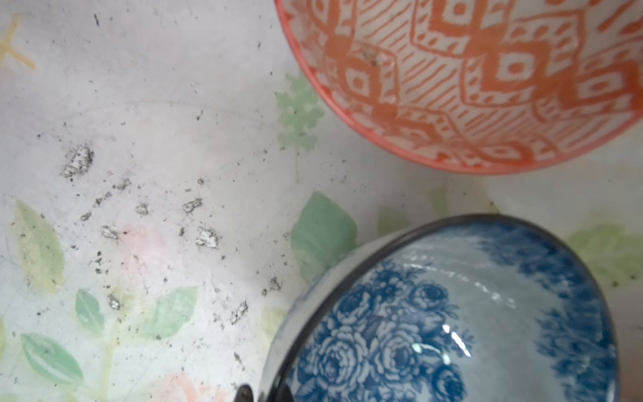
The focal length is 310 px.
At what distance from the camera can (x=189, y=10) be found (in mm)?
135

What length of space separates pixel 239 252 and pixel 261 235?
1.3cm

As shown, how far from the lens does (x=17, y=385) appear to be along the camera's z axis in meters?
0.129

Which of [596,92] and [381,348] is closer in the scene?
[596,92]

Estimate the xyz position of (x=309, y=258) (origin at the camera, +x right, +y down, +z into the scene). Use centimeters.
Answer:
(-0.7, 2.6, 14.5)

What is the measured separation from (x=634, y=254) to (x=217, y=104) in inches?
7.55

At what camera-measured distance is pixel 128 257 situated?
0.442 feet

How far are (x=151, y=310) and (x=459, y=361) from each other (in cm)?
14.0

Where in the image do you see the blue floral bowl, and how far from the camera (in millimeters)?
[454, 352], 143 millimeters

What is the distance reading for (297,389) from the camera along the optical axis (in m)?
0.114

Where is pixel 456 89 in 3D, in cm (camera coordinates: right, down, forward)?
(5.0, -4.0, 13.7)

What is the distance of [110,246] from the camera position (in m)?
0.133

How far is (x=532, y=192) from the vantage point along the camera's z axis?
157 millimetres

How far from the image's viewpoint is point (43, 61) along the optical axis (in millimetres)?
127

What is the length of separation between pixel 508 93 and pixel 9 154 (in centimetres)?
21.4

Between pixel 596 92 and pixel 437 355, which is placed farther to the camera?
pixel 437 355

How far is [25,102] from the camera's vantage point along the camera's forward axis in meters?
0.126
